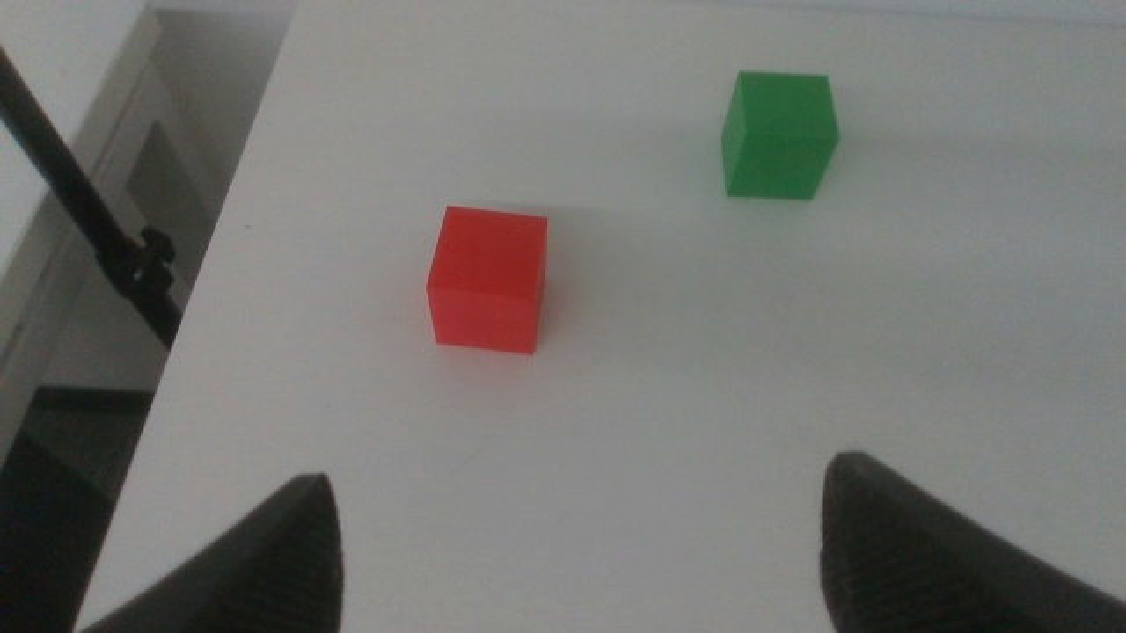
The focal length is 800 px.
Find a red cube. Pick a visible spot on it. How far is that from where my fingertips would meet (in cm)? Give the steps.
Where the fingertips would meet: at (589, 524), depth: about 11.9 cm
Red cube: at (488, 280), depth: about 36.9 cm
Ahead = object depth - fingertip depth = 36.9 - 11.9 = 25.0 cm
Right of the fingertips: about -3.8 cm
Down from the fingertips: about -4.8 cm
Total distance = sqrt(ahead^2 + right^2 + down^2) = sqrt(25.0^2 + (-3.8)^2 + (-4.8)^2) = 25.7 cm
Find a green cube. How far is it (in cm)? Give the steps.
Position in the image: (780, 134)
Edges: (777, 199), (783, 73)
Span in the image = sqrt((783 - 777)^2 + (199 - 73)^2) = 126 px
True span: about 7.1 cm
Distance = focal length * true span / span in the image = 800 * 7.1 / 126 = 45.1 cm
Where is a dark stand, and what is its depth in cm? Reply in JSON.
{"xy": [106, 238], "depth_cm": 47.7}
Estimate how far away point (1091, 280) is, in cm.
44.7
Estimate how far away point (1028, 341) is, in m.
0.420
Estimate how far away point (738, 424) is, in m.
0.390
